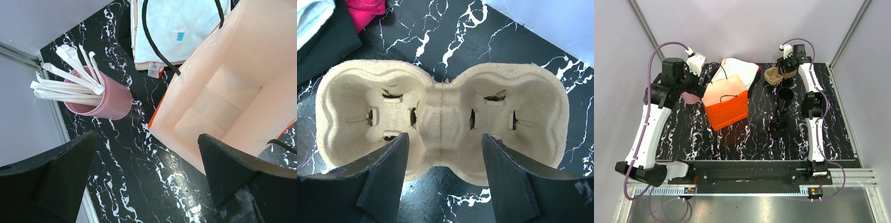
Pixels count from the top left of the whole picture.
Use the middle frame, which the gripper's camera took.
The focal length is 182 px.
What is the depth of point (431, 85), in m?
0.151
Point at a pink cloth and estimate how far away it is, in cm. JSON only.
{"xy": [366, 9], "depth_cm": 20.2}
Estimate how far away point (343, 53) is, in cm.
21.2
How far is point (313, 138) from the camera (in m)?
0.227
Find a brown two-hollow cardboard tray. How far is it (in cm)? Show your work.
Location: (442, 118)
Edge pixels: (316, 120), (567, 126)
Span in the image = sqrt((567 - 316)^2 + (126 - 120)^2) = 251 px
Actual span: about 21.1 cm
Distance = focal length * actual span / span in the image = 182 * 21.1 / 251 = 15.3 cm
